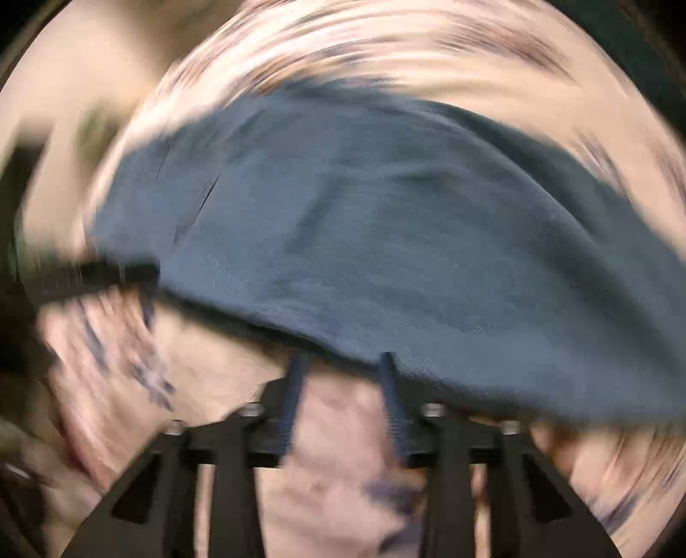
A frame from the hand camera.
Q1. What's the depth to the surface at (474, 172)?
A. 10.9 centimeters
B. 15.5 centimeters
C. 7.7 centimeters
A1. B

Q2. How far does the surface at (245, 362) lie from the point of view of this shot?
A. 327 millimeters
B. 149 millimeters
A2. B

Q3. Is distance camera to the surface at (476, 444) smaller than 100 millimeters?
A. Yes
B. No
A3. A

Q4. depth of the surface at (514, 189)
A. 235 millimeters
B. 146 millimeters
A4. B

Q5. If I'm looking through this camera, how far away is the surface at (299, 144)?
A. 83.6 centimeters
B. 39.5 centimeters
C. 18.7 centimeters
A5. C

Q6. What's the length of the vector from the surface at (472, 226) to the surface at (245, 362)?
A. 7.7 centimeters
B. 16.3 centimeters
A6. B

